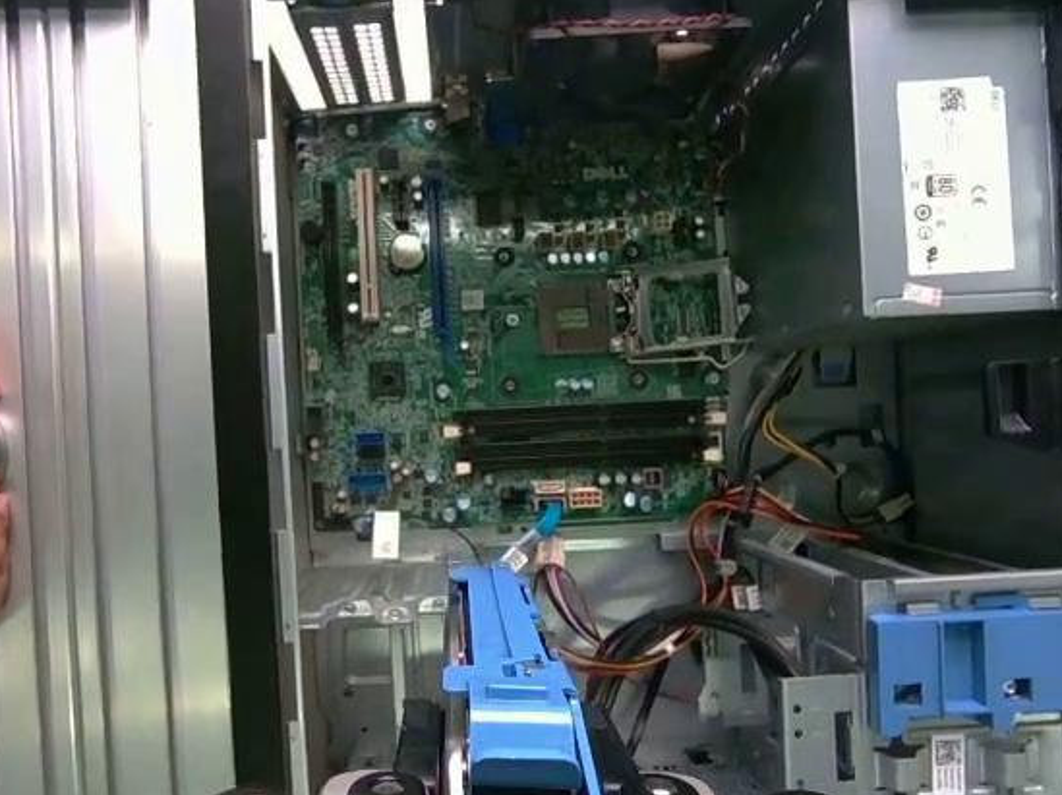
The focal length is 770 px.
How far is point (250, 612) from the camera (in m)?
0.293
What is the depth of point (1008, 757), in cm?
29.4
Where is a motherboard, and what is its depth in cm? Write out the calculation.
Pixel: (519, 312)
Opposite edges: (513, 145), (524, 520)
Size in the image = √((524 − 513)² + (520 − 145)²) = 375 px
Real size ≈ 21.8 cm
Distance from the camera = focal length × real size / size in the image = 770 × 21.8 / 375 = 44.8 cm
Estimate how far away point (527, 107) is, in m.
0.397
